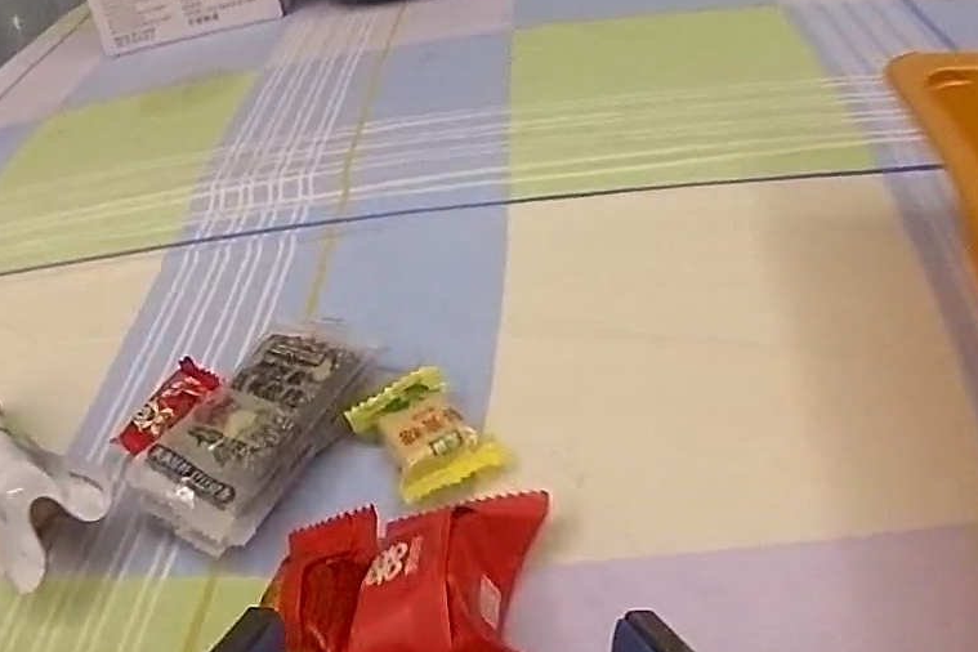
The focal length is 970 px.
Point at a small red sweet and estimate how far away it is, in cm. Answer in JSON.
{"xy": [165, 403], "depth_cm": 29.7}
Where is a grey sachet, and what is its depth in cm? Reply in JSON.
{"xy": [257, 437], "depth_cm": 27.3}
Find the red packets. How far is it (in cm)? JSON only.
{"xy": [418, 598], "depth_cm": 21.5}
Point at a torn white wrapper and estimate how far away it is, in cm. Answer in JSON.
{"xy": [10, 469], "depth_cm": 28.0}
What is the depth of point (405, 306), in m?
0.339
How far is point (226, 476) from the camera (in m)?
0.266
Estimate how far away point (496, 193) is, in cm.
37.9
